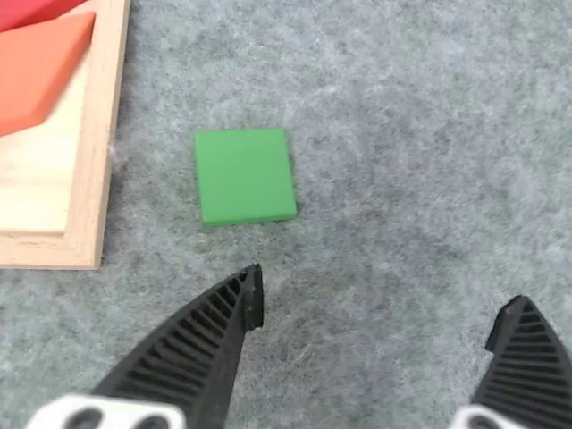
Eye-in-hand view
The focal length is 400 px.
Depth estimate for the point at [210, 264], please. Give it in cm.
It's roughly 15.2 centimeters from the lens.
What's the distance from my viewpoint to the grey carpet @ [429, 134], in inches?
Its depth is about 7.3 inches.
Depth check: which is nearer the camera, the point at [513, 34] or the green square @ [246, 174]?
The green square @ [246, 174], it seems.
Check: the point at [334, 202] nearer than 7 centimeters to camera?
no
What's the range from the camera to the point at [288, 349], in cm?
15.0 centimeters.
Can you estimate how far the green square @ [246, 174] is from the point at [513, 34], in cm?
approx 16.1 centimeters
